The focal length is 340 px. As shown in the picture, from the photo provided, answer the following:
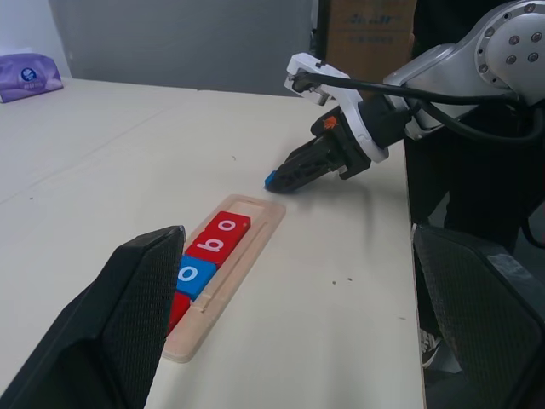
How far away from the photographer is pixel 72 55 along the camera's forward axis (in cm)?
73.7

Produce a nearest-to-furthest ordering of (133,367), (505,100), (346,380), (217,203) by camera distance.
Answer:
(133,367)
(346,380)
(505,100)
(217,203)

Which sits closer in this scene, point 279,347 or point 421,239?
point 421,239

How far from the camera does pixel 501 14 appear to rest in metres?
0.22

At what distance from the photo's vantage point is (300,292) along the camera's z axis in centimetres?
23.6

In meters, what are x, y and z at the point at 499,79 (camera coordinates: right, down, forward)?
(0.161, -0.090, 0.237)

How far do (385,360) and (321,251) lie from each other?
97 mm

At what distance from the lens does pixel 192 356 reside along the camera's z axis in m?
0.19

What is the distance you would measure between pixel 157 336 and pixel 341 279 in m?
0.19

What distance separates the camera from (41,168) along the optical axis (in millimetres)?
388

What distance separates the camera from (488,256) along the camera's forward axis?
0.239 ft

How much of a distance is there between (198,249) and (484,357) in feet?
0.70

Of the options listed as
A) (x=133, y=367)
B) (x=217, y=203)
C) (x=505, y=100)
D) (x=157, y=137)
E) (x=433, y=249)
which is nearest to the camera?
(x=133, y=367)

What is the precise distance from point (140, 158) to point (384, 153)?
11.26 inches

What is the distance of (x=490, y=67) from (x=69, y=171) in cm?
41.7

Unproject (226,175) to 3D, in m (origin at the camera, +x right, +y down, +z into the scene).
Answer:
(-0.052, -0.034, 0.375)

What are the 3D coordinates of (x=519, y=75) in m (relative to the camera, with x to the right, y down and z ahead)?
(0.169, -0.090, 0.229)

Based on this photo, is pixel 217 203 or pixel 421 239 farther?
pixel 217 203

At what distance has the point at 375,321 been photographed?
0.22 metres

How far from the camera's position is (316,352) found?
0.650 ft

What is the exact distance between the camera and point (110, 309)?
0.198ft

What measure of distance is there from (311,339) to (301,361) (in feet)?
0.05

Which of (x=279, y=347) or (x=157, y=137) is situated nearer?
(x=279, y=347)
